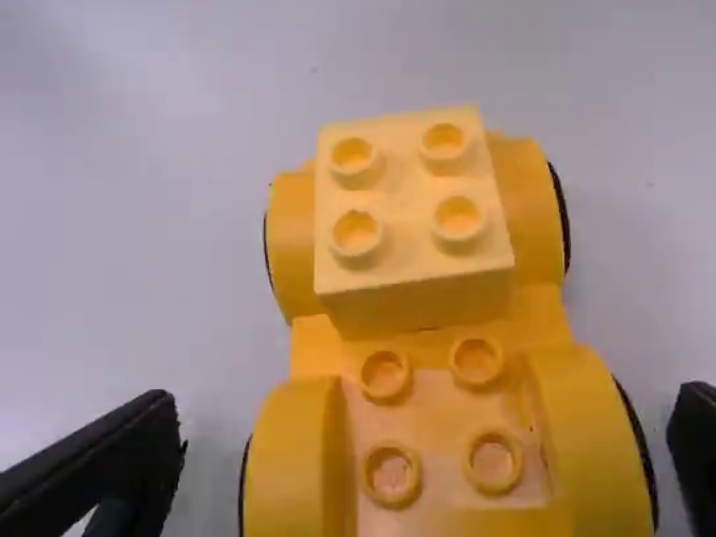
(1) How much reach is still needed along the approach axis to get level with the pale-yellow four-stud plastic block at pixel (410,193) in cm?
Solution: The pale-yellow four-stud plastic block at pixel (410,193): 1.4cm.
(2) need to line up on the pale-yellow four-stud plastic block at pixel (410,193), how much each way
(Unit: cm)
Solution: That's 0.3cm left and 3.8cm up.
